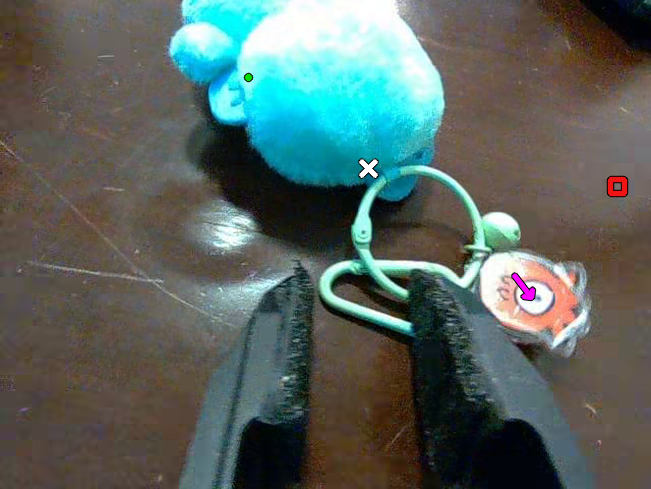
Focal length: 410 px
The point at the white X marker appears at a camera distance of 12 centimetres.
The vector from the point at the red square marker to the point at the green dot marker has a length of 14 centimetres.
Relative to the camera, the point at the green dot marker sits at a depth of 11 centimetres.
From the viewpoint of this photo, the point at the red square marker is 15 centimetres away.
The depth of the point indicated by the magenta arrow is 11 centimetres.
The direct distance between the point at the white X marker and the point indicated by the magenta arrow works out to 6 centimetres.
